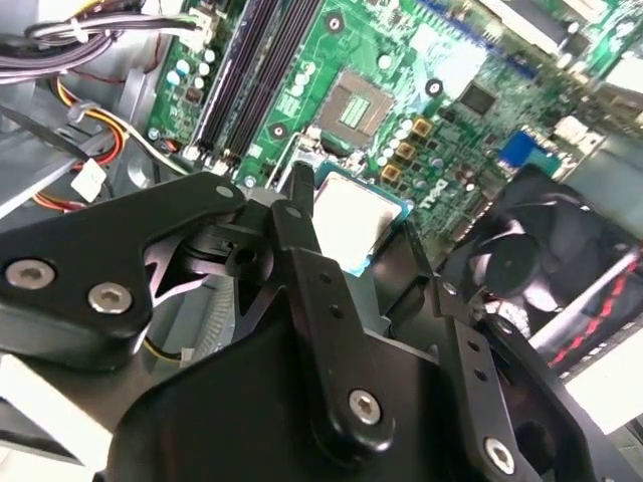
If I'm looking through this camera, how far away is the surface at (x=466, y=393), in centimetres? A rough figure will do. 8
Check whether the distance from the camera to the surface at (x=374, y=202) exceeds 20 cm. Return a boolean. false
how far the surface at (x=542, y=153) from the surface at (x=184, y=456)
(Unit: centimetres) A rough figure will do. 27
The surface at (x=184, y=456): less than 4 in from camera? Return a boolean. true
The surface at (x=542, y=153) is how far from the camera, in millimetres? 254
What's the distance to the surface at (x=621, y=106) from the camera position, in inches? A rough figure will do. 8
